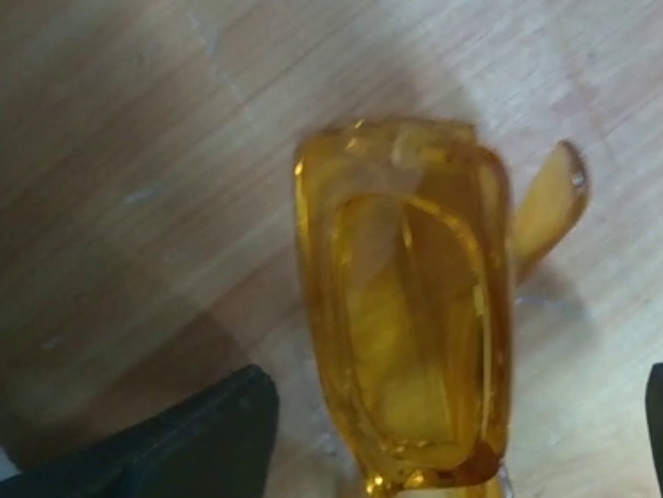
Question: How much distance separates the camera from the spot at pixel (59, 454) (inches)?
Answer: 6.3 in.

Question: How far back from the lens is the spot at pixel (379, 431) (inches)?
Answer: 6.1 in.

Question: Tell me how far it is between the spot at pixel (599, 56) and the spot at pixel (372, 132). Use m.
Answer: 0.046 m.

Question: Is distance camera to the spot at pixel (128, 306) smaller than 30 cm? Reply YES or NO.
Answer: YES.

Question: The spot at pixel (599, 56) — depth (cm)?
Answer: 14.1 cm.

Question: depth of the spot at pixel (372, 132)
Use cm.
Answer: 13.8 cm.

